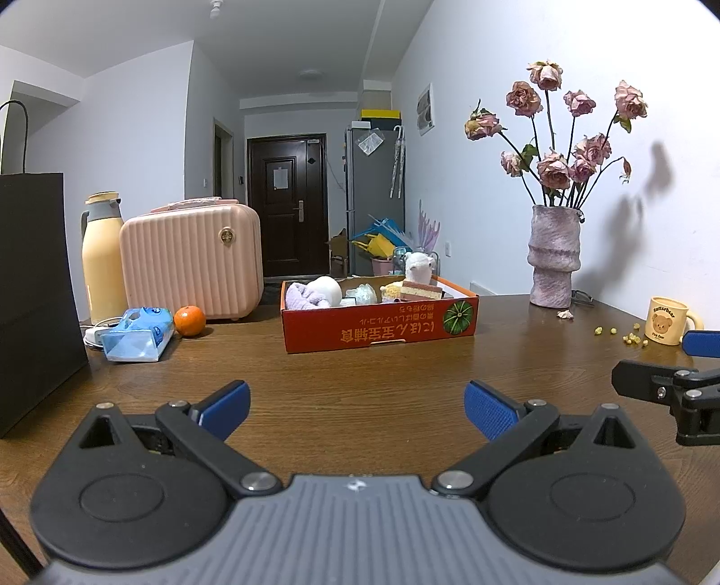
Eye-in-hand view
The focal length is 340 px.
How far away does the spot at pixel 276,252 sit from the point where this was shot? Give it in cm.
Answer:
approximately 496.4 centimetres
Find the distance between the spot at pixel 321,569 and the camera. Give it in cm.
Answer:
approximately 3.7 centimetres
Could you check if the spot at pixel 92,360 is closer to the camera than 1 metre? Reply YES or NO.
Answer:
YES
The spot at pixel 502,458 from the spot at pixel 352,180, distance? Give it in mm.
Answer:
approximately 3247 millimetres
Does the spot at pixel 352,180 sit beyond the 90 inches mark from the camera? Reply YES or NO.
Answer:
YES
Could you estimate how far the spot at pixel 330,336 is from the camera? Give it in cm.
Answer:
approximately 51.5 centimetres
